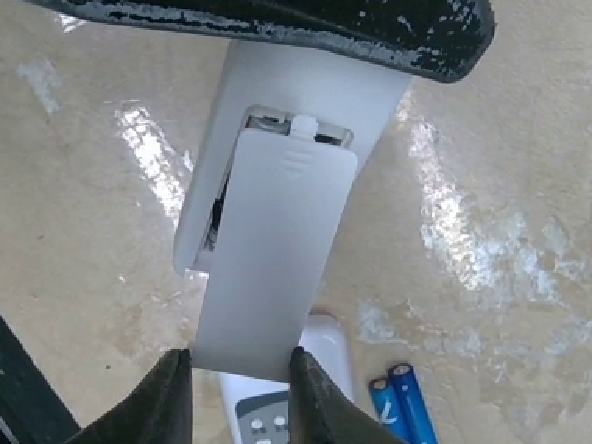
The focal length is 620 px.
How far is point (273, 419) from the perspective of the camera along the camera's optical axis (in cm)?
24.9

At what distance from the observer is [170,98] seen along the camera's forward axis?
0.746ft

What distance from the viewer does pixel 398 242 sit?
0.247 metres

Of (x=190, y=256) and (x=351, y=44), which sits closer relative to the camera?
(x=351, y=44)

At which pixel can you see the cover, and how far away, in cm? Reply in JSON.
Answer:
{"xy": [274, 232], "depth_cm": 14.0}

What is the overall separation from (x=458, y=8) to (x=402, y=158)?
5.18 inches

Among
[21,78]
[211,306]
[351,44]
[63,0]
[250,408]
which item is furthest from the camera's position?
[250,408]

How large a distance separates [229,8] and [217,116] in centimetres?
3.4

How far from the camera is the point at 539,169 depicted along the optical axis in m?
0.240

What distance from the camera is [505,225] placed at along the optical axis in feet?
0.807

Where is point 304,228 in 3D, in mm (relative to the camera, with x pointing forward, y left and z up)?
(139, -2, -2)

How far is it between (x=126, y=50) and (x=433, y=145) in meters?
0.117

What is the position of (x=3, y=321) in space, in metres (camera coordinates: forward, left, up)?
(0.254, 0.127, -0.043)

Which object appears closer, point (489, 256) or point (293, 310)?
point (293, 310)

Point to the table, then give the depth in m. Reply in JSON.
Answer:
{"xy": [547, 139], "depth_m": 0.237}

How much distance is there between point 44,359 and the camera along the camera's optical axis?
0.835 ft

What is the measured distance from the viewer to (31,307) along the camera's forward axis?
0.814 ft

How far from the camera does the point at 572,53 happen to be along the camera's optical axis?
22.9 cm

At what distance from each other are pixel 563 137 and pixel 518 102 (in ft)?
0.074
